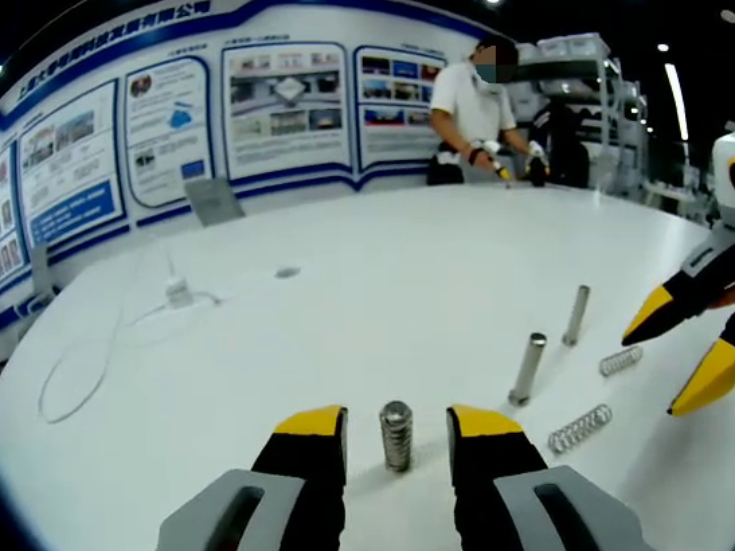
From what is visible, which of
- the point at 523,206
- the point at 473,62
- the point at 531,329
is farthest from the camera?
the point at 473,62

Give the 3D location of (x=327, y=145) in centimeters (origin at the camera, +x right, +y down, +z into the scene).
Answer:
(-32.2, -98.5, 199.9)

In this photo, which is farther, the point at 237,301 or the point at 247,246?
the point at 247,246

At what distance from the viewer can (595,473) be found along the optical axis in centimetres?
9.9

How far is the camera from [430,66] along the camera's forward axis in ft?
6.73

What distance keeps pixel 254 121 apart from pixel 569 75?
268.3 cm

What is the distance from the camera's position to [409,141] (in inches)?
89.41

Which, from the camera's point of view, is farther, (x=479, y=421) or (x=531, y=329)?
(x=531, y=329)

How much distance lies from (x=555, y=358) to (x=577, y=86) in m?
3.74

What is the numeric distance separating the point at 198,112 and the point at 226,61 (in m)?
0.42

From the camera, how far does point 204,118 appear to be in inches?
59.87

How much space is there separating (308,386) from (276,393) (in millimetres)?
27

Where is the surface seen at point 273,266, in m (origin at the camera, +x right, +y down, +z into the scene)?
(-0.157, -0.014, 0.456)

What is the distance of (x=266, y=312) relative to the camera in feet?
1.06

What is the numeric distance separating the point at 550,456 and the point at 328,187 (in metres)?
2.21

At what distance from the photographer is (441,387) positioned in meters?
0.20

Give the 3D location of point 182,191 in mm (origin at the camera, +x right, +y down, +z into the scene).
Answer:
(-1329, -583, 1644)

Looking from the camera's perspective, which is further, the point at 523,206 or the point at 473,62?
the point at 473,62

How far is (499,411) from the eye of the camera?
16.9cm

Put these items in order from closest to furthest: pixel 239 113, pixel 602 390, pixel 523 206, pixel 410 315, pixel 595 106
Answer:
pixel 602 390
pixel 410 315
pixel 523 206
pixel 239 113
pixel 595 106

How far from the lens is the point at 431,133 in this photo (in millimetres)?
2333

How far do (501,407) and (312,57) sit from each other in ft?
7.69

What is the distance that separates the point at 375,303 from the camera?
32.4cm
